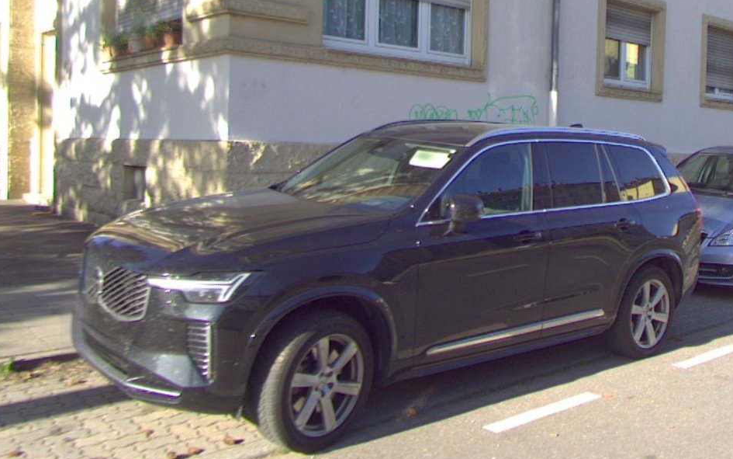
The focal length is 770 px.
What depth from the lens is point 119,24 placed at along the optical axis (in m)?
11.1

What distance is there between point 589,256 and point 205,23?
5.55 metres

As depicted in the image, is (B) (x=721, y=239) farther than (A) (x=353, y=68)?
No

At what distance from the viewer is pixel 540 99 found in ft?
38.2

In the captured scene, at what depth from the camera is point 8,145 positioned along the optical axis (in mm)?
16001

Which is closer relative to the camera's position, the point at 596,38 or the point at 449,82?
the point at 449,82

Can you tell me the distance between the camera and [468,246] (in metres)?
4.57

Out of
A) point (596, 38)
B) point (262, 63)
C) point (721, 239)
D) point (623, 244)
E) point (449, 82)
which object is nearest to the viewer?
point (623, 244)

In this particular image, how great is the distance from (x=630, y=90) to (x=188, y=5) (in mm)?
7741

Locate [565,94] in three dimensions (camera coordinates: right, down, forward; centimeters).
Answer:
(320, -207, 1194)

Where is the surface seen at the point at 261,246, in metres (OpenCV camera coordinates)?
(-0.51, 0.08, 3.93)

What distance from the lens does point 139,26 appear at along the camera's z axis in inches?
400

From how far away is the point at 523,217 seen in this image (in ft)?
15.9

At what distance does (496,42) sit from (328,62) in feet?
9.61

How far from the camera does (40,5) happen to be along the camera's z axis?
51.5 ft

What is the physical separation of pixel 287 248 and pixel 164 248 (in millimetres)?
650

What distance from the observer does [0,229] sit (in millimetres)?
10936

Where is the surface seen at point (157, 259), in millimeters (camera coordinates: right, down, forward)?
(-1021, 133, 3982)

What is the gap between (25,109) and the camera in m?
16.1

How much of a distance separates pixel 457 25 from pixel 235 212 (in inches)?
282

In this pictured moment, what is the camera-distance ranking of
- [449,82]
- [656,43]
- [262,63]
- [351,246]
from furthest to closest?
[656,43], [449,82], [262,63], [351,246]

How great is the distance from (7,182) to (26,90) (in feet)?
5.91

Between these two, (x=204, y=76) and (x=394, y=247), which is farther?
(x=204, y=76)
